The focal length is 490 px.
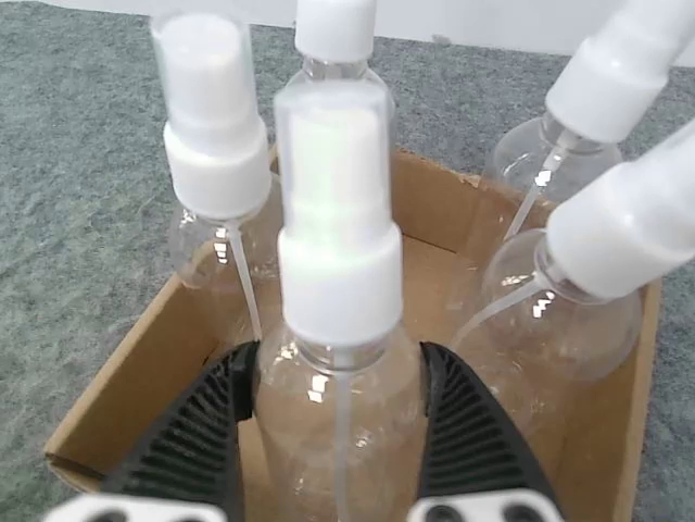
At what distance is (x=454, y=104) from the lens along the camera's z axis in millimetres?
354

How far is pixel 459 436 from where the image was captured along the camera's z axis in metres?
0.093

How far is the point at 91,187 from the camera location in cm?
28.2

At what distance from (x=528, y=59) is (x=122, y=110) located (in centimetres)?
28.1

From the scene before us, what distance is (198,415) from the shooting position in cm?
9.6

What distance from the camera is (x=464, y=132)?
342 mm

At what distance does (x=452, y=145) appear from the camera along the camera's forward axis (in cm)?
33.5

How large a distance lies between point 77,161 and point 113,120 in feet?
0.120

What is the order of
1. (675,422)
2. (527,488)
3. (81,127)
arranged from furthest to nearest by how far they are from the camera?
(81,127) > (675,422) > (527,488)

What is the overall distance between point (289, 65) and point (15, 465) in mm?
294

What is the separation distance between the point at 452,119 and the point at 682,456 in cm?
23.9

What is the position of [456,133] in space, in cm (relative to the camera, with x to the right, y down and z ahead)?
(7.9, -8.6, 34.1)

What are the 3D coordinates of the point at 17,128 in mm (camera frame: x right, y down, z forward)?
(-203, -81, 309)

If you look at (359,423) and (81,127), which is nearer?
(359,423)

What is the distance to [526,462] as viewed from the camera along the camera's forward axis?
86 millimetres

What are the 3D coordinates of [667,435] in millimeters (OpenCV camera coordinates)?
(140, 77, 213)

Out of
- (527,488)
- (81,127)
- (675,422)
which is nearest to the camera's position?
(527,488)

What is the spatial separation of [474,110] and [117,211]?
0.245 m

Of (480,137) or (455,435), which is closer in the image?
(455,435)

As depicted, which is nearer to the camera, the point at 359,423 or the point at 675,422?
the point at 359,423

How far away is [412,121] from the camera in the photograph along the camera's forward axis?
1.148 feet

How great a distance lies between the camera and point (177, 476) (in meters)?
0.083

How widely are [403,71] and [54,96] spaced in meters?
0.238
